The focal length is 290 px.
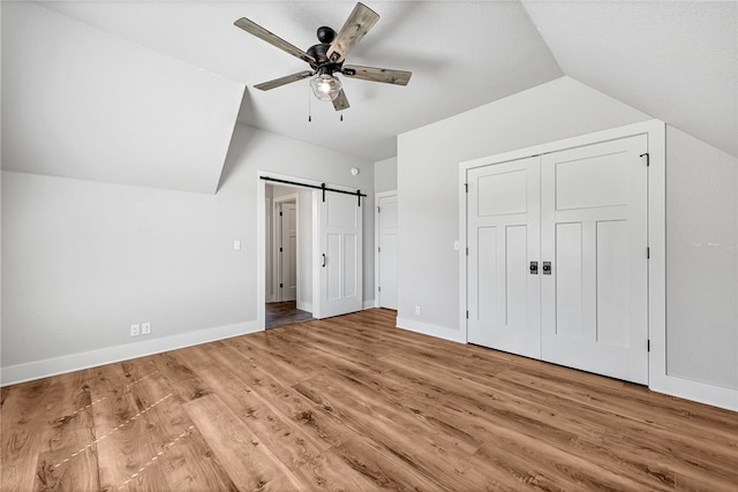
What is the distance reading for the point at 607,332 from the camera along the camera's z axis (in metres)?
2.54

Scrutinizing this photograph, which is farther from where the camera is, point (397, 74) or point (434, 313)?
point (434, 313)

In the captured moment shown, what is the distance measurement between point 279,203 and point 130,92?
12.1 ft

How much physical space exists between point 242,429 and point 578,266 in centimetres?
303

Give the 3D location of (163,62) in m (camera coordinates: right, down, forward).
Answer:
(-1.77, -1.58, 2.49)

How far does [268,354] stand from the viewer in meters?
3.12

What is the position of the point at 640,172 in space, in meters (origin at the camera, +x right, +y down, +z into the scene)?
(2.23, -0.61, 2.38)

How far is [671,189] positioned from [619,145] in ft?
1.70

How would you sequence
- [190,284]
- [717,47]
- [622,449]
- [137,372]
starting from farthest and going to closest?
[190,284], [137,372], [622,449], [717,47]

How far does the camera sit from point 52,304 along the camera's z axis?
8.84ft

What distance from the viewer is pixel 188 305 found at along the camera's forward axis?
3.46 meters

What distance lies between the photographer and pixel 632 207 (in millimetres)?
2414

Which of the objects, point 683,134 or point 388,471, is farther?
point 683,134

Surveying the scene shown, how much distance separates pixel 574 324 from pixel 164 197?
4.50 metres

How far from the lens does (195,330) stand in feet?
11.5

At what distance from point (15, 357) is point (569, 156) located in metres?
5.29

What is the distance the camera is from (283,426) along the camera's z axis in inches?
72.4

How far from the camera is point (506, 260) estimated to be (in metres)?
3.16

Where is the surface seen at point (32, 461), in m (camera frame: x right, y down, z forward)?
(-1.79, 1.15, 1.54)

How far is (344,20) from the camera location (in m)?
2.06

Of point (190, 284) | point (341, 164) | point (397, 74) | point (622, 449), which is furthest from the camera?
point (341, 164)

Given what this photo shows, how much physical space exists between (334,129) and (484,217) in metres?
2.31

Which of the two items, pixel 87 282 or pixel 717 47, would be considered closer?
pixel 717 47
